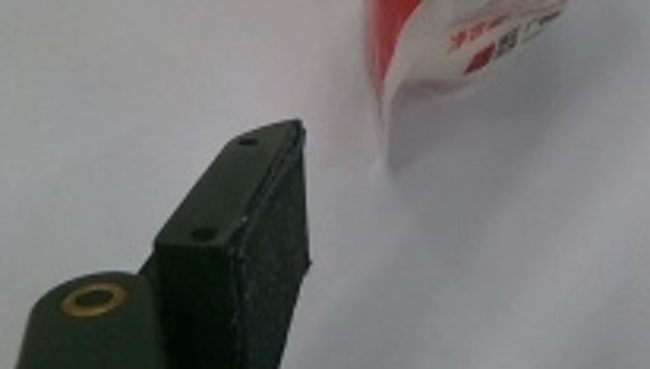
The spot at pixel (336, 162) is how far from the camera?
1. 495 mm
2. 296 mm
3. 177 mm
3
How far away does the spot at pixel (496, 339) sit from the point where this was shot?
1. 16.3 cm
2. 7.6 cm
1
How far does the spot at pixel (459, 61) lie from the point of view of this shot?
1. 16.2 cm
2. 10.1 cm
1
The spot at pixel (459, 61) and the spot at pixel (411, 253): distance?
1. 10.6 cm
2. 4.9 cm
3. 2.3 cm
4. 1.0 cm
2
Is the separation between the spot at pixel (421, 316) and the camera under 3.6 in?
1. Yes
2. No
2
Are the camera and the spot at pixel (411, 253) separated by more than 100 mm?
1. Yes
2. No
1
